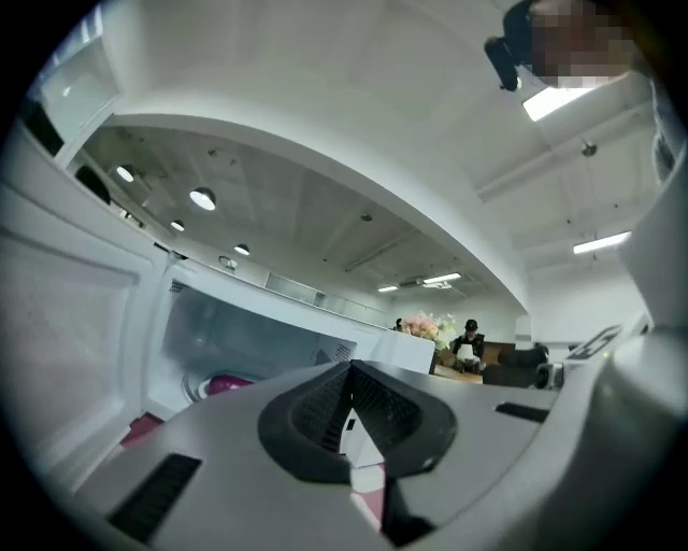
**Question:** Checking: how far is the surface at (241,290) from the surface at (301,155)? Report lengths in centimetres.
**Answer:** Around 142.3 centimetres.

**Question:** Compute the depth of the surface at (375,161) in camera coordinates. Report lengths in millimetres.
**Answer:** Around 1306 millimetres.

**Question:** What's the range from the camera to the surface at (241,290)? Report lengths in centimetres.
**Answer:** Around 18.6 centimetres.

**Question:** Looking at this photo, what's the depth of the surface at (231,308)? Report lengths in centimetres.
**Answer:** Around 37.8 centimetres.

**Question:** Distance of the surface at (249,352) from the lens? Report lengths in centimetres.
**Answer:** Around 37.9 centimetres.

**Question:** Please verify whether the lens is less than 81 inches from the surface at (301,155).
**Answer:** Yes.

